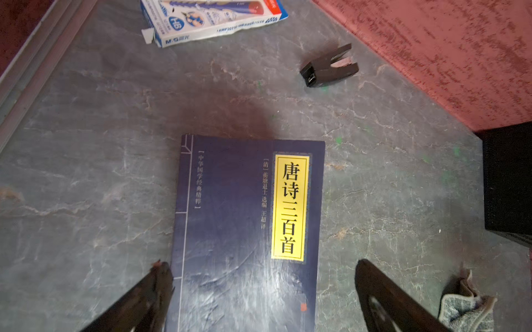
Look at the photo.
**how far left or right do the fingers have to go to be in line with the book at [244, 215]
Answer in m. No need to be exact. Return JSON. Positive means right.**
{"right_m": -0.02}

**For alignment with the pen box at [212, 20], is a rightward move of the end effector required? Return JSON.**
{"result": false}

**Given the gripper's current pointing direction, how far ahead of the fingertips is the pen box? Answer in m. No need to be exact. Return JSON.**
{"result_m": 0.23}

